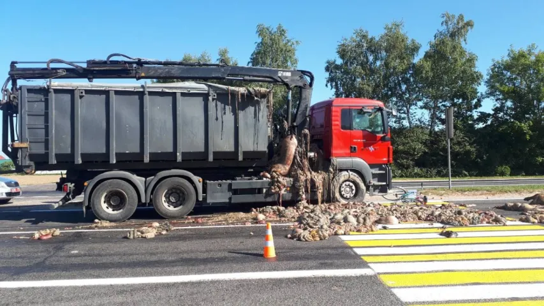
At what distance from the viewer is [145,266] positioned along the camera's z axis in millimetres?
5715

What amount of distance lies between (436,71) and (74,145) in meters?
29.0

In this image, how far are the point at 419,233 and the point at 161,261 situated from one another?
4.95 metres

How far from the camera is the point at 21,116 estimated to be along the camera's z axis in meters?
8.88

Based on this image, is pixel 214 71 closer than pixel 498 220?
No

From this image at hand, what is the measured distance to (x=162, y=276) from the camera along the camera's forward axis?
5.19 meters

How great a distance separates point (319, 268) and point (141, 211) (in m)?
7.13

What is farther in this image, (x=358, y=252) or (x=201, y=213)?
(x=201, y=213)

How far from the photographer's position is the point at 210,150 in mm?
9766

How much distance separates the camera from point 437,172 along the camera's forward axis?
2989 centimetres

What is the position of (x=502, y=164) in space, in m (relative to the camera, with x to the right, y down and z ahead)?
(19.15, 0.98, 31.98)

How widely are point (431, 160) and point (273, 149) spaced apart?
23.7m

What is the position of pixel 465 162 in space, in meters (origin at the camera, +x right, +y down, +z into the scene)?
(15.91, 0.76, 31.55)

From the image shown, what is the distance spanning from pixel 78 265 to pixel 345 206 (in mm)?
6432

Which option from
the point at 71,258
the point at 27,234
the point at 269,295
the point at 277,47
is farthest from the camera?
the point at 277,47

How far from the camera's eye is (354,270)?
532 cm

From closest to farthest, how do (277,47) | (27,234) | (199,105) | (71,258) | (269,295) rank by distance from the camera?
(269,295) → (71,258) → (27,234) → (199,105) → (277,47)

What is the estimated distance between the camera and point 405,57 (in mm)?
31906

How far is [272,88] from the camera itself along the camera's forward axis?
412 inches

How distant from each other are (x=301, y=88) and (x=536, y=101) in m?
30.9

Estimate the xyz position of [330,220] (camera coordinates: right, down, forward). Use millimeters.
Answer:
(1256, 1470, 8320)

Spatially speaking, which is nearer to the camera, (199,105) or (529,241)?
(529,241)

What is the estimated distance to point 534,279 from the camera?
16.1 feet
